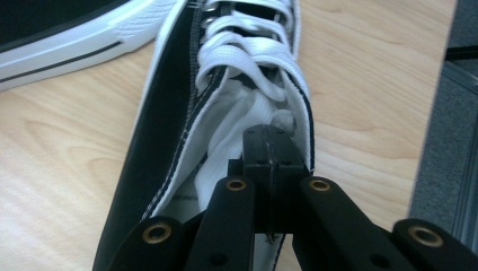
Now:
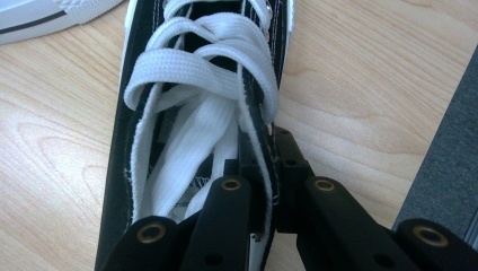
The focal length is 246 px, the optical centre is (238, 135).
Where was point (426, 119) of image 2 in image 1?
[414, 129]
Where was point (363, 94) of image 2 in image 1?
[363, 111]
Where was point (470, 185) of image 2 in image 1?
[442, 201]
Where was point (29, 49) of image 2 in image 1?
[77, 81]
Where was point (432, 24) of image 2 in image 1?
[404, 56]
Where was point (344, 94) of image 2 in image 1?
[348, 112]
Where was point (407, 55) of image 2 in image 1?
[391, 80]
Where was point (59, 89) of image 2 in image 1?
[105, 115]
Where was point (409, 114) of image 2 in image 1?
[401, 126]
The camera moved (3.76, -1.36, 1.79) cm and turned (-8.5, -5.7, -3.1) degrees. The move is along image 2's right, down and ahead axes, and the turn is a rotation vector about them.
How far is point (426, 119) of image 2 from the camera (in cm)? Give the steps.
In image 1: (414, 129)
Lens distortion: small
Without the rotation = (414, 129) rotated by (8.5, 5.7, 3.1) degrees = (458, 101)
Disparity in x = 458 − 426 = 32 px
Pixels from centre = 458 − 238 = 220 px
Depth = (focal length × move right − pixels from centre × move ahead) / disparity = (246 × 3.76 − 220 × 1.79) / 32 = (924.96 − 393.8) / 32 = 531.16 / 32 = 16.6 cm
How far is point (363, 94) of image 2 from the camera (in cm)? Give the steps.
In image 1: (363, 111)
Lens distortion: small
Without the rotation = (363, 111) rotated by (8.5, 5.7, 3.1) degrees = (402, 79)
Disparity in x = 402 − 363 = 39 px
Pixels from centre = 402 − 238 = 164 px
Depth = (focal length × move right − pixels from centre × move ahead) / disparity = (246 × 3.76 − 164 × 1.79) / 39 = (924.96 − 293.56) / 39 = 631.4 / 39 = 16.2 cm
